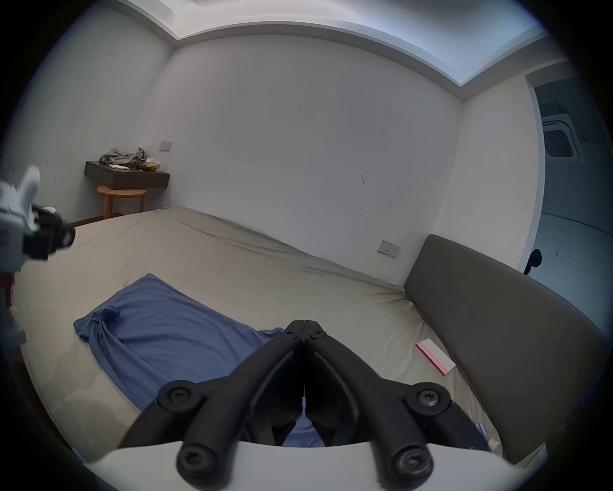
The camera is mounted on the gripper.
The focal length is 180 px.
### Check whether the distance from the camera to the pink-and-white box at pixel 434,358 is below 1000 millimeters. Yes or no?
Yes

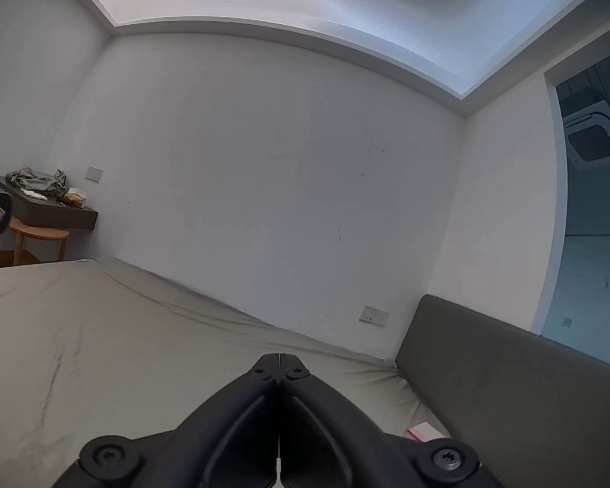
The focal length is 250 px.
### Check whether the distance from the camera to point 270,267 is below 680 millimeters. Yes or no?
No

